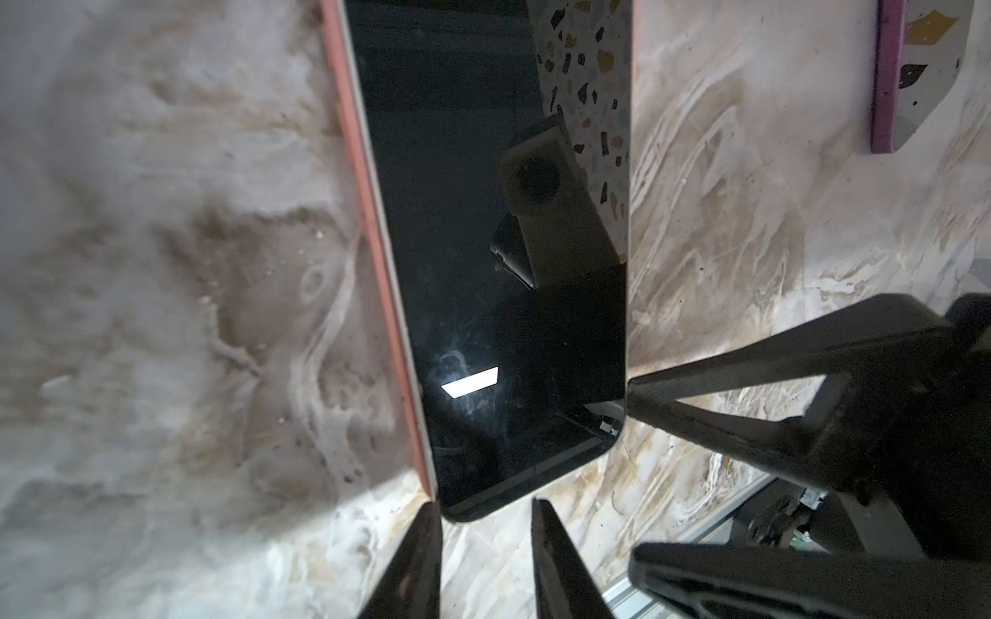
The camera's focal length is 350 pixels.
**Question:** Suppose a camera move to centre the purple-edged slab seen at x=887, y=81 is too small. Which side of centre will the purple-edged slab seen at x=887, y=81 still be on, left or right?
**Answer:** right

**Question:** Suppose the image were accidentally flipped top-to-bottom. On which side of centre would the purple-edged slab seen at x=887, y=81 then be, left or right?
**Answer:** right

